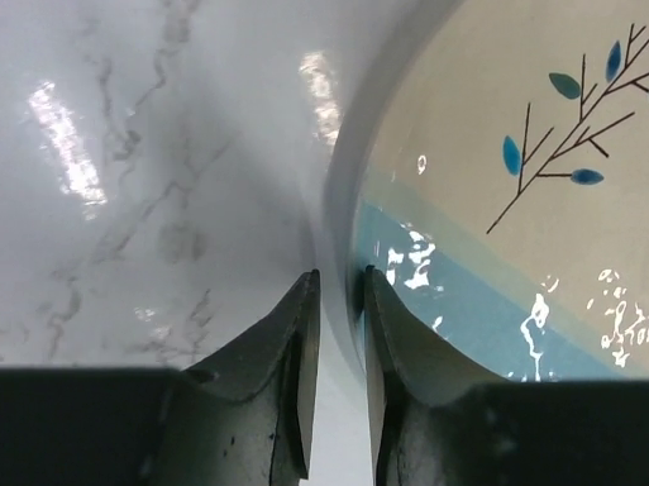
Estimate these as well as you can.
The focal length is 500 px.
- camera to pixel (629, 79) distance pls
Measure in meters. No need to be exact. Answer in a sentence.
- Seen from the camera, pixel (629, 79) lies at a depth of 0.15m.
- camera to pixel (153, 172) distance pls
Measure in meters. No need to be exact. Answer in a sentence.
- Seen from the camera, pixel (153, 172) lies at a depth of 0.13m.
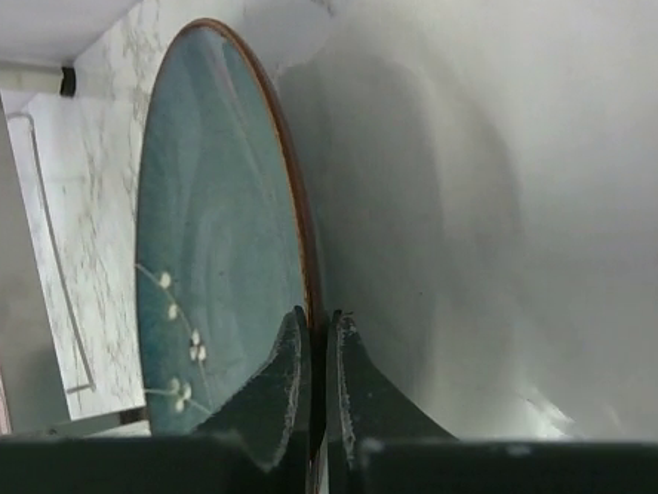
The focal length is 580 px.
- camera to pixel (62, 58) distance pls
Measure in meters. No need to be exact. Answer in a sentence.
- Seen from the camera, pixel (62, 58) lies at a depth of 0.42m.
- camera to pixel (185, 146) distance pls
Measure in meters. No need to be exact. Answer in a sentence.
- Seen from the camera, pixel (185, 146) lies at a depth of 0.24m.
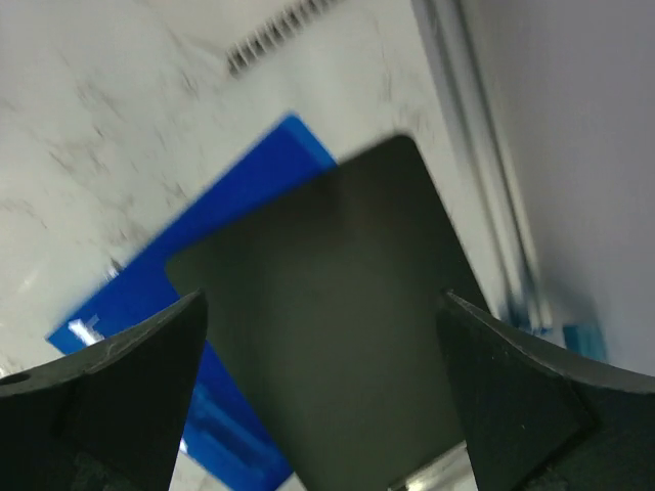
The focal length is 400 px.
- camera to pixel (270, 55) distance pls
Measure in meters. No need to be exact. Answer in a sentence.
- Seen from the camera, pixel (270, 55) lies at a depth of 0.29m.
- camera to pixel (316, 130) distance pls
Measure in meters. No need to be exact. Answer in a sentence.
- Seen from the camera, pixel (316, 130) lies at a depth of 0.30m.
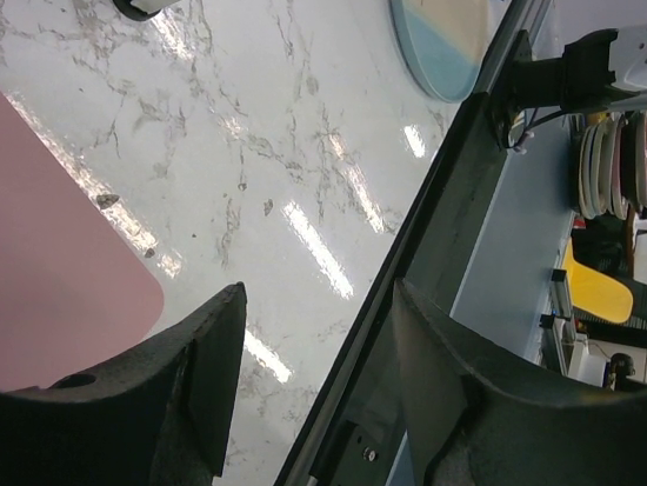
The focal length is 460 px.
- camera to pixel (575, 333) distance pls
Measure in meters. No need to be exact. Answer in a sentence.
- Seen from the camera, pixel (575, 333) lies at a depth of 1.10m.
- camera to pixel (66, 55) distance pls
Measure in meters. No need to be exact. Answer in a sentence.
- Seen from the camera, pixel (66, 55) lies at a depth of 0.19m.
